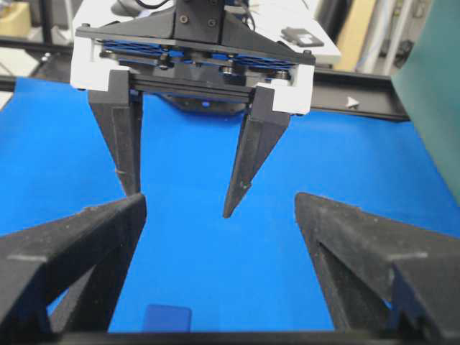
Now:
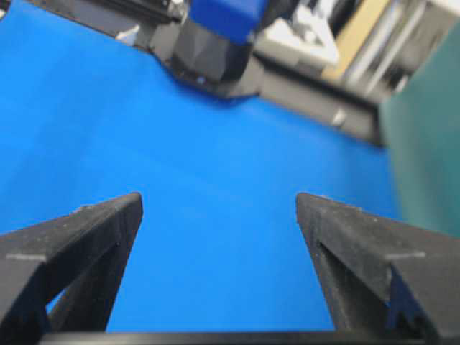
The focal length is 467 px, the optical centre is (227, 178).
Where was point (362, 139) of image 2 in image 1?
[382, 118]
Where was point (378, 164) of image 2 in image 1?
[404, 137]
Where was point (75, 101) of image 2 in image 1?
[92, 154]
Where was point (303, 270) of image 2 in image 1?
hidden
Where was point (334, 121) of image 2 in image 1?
[348, 108]
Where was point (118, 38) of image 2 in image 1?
hidden
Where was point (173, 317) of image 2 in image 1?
[229, 331]
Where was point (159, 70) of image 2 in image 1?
[165, 107]
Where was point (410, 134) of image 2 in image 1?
[427, 98]
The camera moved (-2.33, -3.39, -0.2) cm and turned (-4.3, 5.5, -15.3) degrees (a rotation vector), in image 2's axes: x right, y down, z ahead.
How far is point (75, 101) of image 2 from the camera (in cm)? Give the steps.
Match in image 1: (92, 154)
Lens distortion: small
With the camera's turn undone = (92, 154) rotated by (4.3, -5.5, 15.3) degrees = (57, 75)
Shift in y = 75 - 101 = -26 px
Pixels from centre = 75 - 178 = -103 px
Depth = (focal length * move down - pixels from centre * move ahead) / shift = (467 * (-3.39) - (-103) * (-0.2)) / (-26) = (-1583.13 - 20.6) / (-26) = -1603.73 / (-26) = 61.7 cm
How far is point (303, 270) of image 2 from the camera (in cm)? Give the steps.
Match in image 1: hidden, so can't triangulate
Estimated depth: about 58.0 cm
